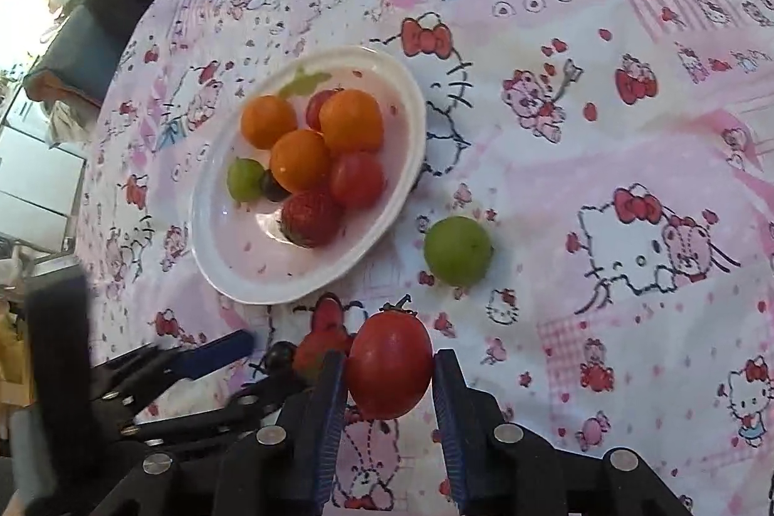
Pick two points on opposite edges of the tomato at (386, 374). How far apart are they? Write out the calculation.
Physical size ~ 3.8 cm
Edges: (373, 419), (406, 309)
Size in the image = sqrt((406 - 373)**2 + (419 - 309)**2) = 115 px
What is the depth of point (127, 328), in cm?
29.0
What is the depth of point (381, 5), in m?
0.262
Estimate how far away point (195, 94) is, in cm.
34.6
